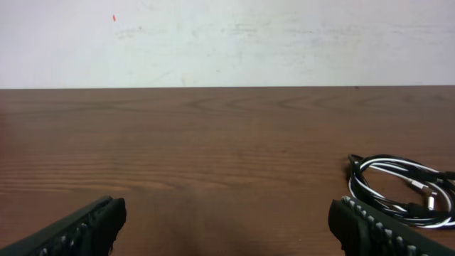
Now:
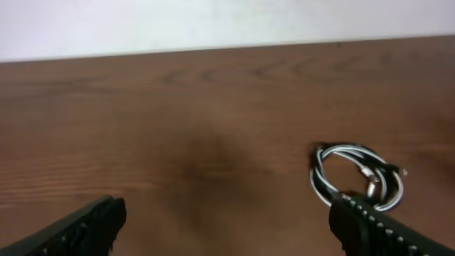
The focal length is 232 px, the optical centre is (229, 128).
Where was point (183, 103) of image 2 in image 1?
[205, 122]
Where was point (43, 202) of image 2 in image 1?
[39, 192]
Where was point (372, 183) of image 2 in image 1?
[429, 196]
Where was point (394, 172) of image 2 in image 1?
[452, 181]
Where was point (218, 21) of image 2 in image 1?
[242, 61]
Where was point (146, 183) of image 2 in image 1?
[157, 182]
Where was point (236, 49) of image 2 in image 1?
[258, 88]
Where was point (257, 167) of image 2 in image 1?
[282, 176]
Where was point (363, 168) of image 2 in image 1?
[412, 180]
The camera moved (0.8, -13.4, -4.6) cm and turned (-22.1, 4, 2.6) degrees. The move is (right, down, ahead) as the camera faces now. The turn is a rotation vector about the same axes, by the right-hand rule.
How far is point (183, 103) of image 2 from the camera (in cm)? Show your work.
Same point in image 1: (205, 122)
Lens distortion: small
Corrected for the turn = (205, 122) rotated by (22.1, -4, -2.6) degrees = (183, 28)
Parallax in y = 28 - 103 = -75 px
Pixels from centre = 28 - 128 = -100 px
Depth = (focal length * move down - pixels from centre * move ahead) / parallax = (232 * (-13.4) - (-100) * (-4.6)) / (-75) = (-3108.8 - 460) / (-75) = -3568.8 / (-75) = 47.6 cm
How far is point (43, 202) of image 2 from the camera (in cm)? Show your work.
Same point in image 1: (39, 192)
Lens distortion: small
Corrected for the turn = (39, 192) rotated by (22.1, -4, -2.6) degrees = (20, 111)
Parallax in y = 111 - 202 = -91 px
Pixels from centre = 111 - 128 = -17 px
Depth = (focal length * move down - pixels from centre * move ahead) / parallax = (232 * (-13.4) - (-17) * (-4.6)) / (-91) = (-3108.8 - 78.2) / (-91) = -3187 / (-91) = 35.0 cm
